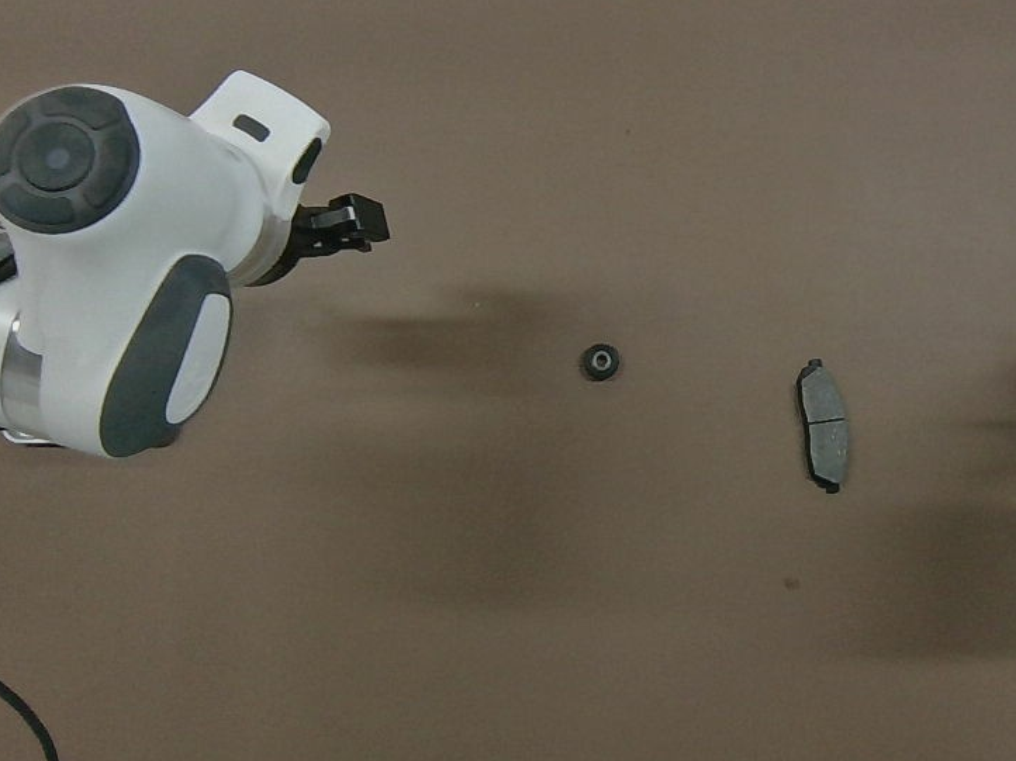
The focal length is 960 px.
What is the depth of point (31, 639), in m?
0.824
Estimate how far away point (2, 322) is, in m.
0.456
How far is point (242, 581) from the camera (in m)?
0.843
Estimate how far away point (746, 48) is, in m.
0.921
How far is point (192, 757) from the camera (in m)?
0.816
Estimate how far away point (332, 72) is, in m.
0.905
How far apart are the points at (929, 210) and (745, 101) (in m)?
0.199
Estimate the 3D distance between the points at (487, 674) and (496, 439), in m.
0.202
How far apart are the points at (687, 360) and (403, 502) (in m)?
0.283
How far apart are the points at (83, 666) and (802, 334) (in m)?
0.688
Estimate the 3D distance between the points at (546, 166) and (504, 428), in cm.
24.4
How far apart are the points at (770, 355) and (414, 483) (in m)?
0.338
